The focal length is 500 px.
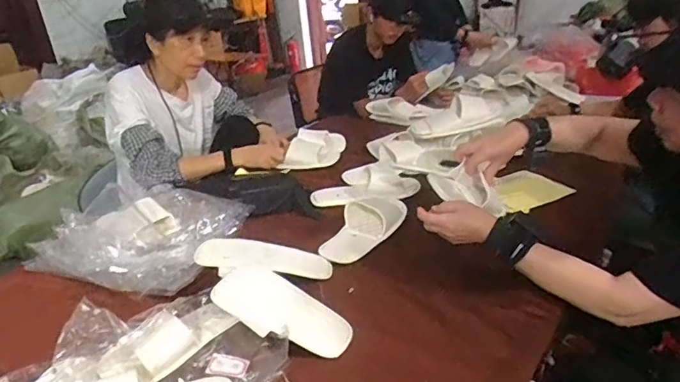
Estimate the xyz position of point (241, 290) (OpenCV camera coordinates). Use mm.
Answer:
(-153, 156, 771)

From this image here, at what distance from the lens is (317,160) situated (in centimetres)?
135.6

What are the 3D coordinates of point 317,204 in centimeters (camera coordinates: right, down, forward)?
(-5.3, 3.0, 115.3)

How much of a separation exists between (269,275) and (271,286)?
0.018 metres

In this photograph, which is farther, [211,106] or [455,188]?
[211,106]

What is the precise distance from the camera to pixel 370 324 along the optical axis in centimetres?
77.5

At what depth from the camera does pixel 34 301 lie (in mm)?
878

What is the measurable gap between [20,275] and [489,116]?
1.149 m

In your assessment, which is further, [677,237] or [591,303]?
[677,237]

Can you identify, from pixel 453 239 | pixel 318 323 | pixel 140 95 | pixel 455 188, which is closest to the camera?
pixel 318 323

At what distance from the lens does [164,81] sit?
141.9cm

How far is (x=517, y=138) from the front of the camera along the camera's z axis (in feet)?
3.417

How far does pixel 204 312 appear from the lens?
81.7cm

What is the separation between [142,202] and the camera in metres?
1.075

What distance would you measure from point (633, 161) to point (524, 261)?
41.1 cm

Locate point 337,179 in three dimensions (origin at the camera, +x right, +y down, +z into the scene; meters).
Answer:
(-0.006, -0.031, 1.307)

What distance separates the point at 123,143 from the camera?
1.321m

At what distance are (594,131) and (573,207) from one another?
22.3 centimetres

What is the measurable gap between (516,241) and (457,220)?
0.101 m

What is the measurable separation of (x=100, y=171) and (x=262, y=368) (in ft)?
3.951

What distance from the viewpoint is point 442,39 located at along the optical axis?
8.332ft

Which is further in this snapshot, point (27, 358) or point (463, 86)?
point (463, 86)

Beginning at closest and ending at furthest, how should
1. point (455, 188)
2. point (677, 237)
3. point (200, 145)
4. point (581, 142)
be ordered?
point (455, 188) < point (581, 142) < point (677, 237) < point (200, 145)
